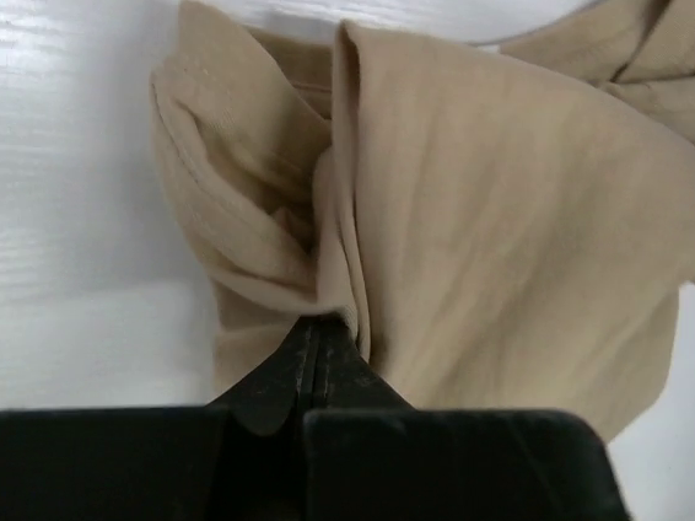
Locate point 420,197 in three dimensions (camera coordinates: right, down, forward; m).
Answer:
(0.018, -0.015, 0.117)

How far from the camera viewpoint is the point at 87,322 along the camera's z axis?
150 millimetres

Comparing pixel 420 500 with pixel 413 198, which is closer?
pixel 420 500

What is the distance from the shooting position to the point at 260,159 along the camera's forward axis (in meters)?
0.125

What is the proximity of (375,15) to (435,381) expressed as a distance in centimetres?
11.2

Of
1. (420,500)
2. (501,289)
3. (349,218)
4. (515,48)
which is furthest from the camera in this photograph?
(515,48)

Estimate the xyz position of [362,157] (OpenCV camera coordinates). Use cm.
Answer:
(0.3, -2.3, 10.8)

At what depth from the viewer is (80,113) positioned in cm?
12.5

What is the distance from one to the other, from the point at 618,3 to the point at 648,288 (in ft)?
0.331

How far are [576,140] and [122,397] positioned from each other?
0.546 feet

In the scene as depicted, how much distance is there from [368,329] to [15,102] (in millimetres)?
105

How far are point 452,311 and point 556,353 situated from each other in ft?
0.126

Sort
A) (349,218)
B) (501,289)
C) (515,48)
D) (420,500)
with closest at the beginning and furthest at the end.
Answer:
(420,500) → (349,218) → (501,289) → (515,48)

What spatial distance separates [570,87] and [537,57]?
1.85 inches

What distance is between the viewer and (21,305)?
0.139m

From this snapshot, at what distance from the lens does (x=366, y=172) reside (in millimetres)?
109

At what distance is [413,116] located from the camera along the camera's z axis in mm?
111

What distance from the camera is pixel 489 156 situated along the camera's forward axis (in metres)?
0.124

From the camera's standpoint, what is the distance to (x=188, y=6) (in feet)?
0.373

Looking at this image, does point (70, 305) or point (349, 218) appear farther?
point (70, 305)

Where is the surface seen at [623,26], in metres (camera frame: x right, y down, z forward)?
(0.098, -0.083, 0.171)

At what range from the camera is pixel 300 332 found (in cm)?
12.0

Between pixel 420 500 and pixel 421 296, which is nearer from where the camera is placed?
pixel 420 500
